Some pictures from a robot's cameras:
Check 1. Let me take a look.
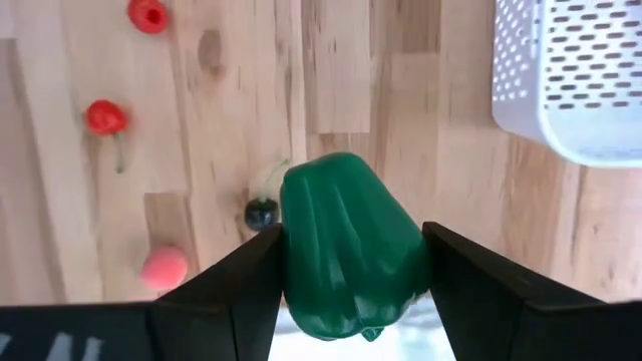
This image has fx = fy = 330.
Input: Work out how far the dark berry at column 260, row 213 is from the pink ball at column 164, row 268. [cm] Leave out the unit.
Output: 8.9
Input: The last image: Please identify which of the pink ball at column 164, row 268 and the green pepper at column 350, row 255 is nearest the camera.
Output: green pepper
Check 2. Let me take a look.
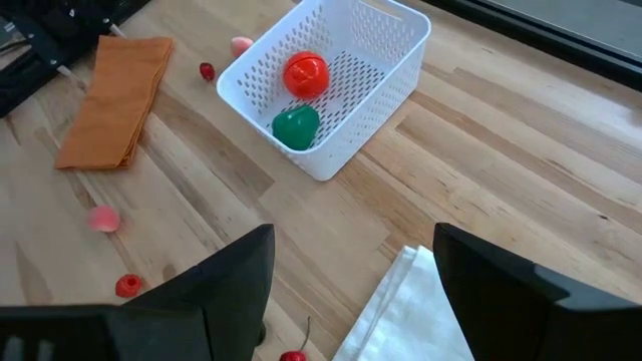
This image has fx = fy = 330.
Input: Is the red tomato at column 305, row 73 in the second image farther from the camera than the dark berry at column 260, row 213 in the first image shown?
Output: yes
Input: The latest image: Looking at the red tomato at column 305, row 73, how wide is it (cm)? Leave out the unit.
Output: 5.4
